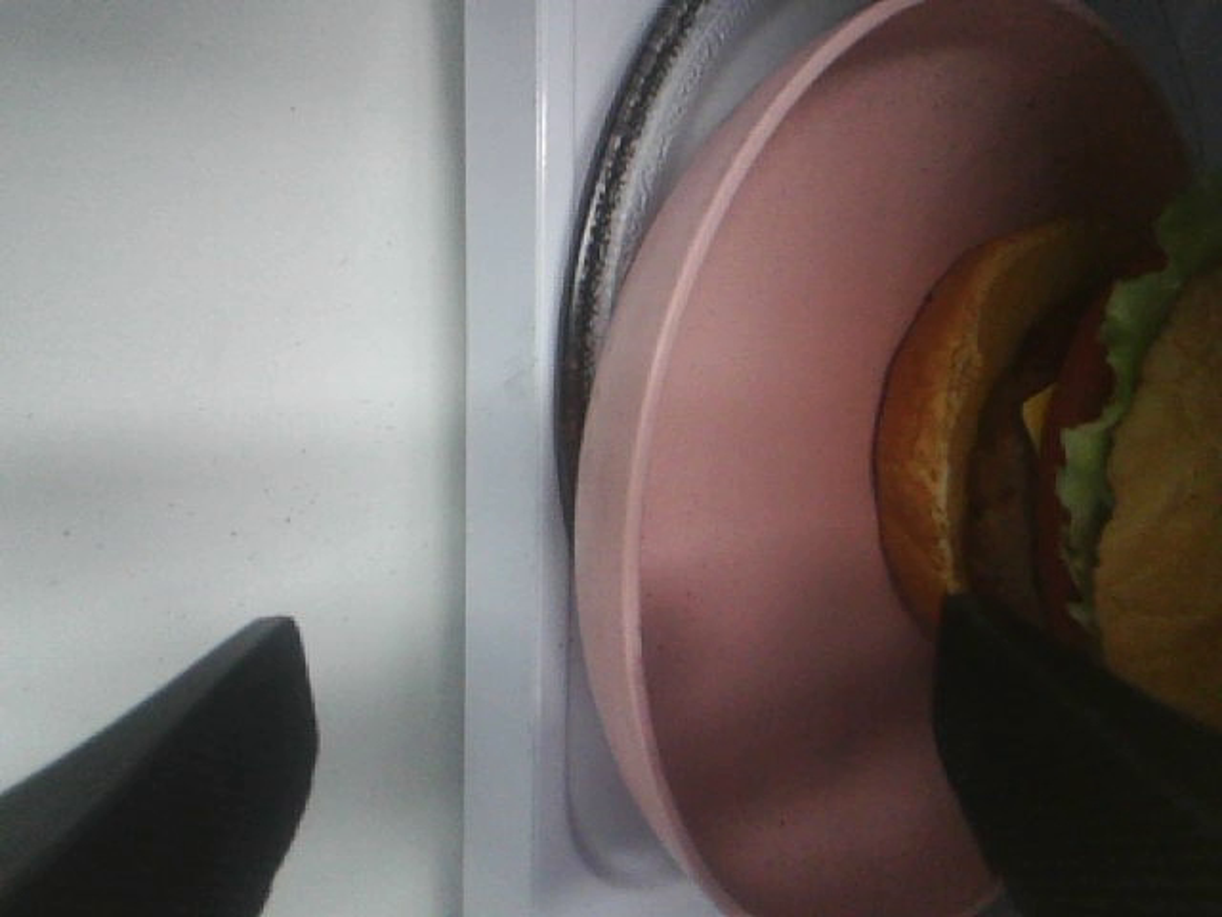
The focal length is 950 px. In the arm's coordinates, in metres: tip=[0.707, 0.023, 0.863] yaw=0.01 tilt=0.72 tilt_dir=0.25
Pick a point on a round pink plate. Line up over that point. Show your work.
Round pink plate: at (764, 478)
Going straight down, the gripper lands at: (289, 503)
Error right in the image: about 0.082 m
Error up in the image: about 0.002 m
Image right, in the arm's axes = (cos(yaw), sin(yaw)) = (cos(0.01), sin(0.01)) = (1.000, 0.010)
Image up, in the arm's axes = (-sin(yaw), cos(yaw)) = (-0.010, 1.000)
Move = error right * image right + error up * image up = 0.082 * (1.000, 0.010) + 0.002 * (-0.010, 1.000) = (0.082, 0.003) m
New position = tip + move = (0.707, 0.023) + (0.082, 0.003) = (0.789, 0.026) m
Length of the move = sqrt(0.082^2 + 0.003^2) = 0.082 m
Already lined up (within 0.02 m)? 0.082 >= 0.02, so no
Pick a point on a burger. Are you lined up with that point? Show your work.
Burger: at (1089, 478)
Going straight down, the gripper lands at: (289, 503)
Error right in the image: about 0.104 m
Error up in the image: about 0.010 m
Image right, in the arm's axes = (cos(yaw), sin(yaw)) = (cos(0.01), sin(0.01)) = (1.000, 0.010)
Image up, in the arm's axes = (-sin(yaw), cos(yaw)) = (-0.010, 1.000)
Move = error right * image right + error up * image up = 0.104 * (1.000, 0.010) + 0.010 * (-0.010, 1.000) = (0.104, 0.011) m
New position = tip + move = (0.707, 0.023) + (0.104, 0.011) = (0.811, 0.034) m
Length of the move = sqrt(0.104^2 + 0.011^2) = 0.105 m
Lined up (within 0.02 m)? 0.105 >= 0.02, so no
